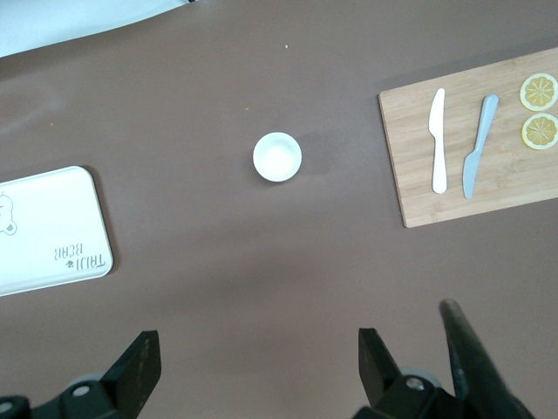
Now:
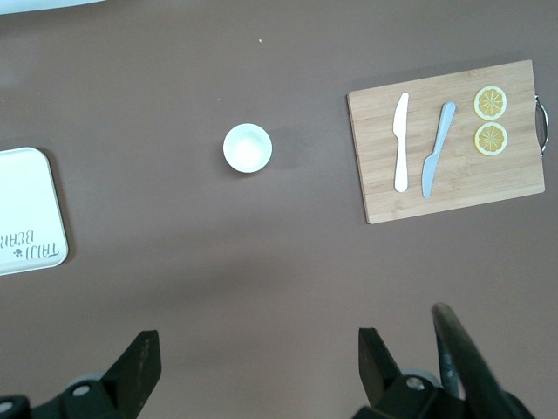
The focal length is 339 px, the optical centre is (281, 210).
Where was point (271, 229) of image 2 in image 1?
[305, 235]
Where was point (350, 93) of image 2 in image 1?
[382, 93]
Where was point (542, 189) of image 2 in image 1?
out of view
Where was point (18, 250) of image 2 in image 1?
[70, 262]
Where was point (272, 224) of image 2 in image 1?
[305, 231]
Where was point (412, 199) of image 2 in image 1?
[453, 200]
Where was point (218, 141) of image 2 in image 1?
[248, 151]
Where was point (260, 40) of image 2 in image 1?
[286, 46]
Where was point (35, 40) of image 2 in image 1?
[76, 66]
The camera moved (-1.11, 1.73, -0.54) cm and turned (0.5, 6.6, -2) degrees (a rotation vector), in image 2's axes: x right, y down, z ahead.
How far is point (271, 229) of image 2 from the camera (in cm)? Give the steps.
In image 1: (305, 235)
Lens distortion: small
With the camera's turn undone = (305, 235) rotated by (-0.5, -6.6, 2) degrees = (265, 238)
Parallax in y = 238 − 229 = 9 px, too small to triangulate
Estimated depth ≈ 62.6 cm
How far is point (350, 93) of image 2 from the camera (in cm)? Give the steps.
In image 1: (382, 93)
Lens distortion: small
With the camera's turn undone = (382, 93) rotated by (-0.5, -6.6, 2) degrees = (344, 102)
Parallax in y = 102 − 93 = 9 px, too small to triangulate
Estimated depth ≈ 59.2 cm
